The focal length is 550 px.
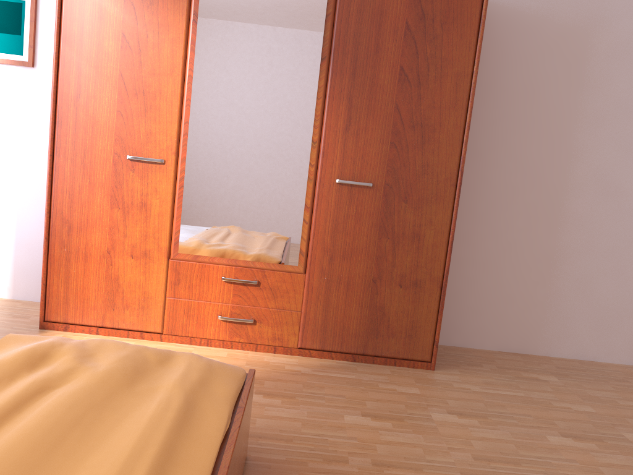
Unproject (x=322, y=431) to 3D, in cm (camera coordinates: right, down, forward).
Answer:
(2, 71, 202)

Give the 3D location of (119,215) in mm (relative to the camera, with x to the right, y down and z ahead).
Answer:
(-968, -108, 2694)

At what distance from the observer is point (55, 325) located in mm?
2759

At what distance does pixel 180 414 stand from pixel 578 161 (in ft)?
8.96

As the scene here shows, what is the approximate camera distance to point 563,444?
2.14 m

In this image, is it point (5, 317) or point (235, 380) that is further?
point (5, 317)

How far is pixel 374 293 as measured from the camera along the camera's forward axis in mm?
2759

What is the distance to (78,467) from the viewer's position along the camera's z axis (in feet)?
3.51

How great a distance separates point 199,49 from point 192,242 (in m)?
0.92

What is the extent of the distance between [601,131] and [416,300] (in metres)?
1.50

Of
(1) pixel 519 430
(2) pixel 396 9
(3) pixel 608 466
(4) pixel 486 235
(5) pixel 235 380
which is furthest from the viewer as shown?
(4) pixel 486 235

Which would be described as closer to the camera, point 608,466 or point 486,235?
point 608,466

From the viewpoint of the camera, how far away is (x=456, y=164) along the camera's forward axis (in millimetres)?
2684

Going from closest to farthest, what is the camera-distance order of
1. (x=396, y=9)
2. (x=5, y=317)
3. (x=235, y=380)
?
(x=235, y=380) < (x=396, y=9) < (x=5, y=317)

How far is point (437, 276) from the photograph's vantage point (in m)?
2.75

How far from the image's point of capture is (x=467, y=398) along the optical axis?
8.17 ft

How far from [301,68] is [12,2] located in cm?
171

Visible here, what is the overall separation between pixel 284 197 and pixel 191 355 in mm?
1152

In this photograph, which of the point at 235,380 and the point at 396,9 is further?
the point at 396,9

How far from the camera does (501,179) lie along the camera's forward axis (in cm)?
316

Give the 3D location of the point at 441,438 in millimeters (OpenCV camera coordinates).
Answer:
(471, 758, 2072)

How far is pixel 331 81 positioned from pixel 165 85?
789 millimetres

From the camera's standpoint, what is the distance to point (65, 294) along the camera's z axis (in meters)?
2.74
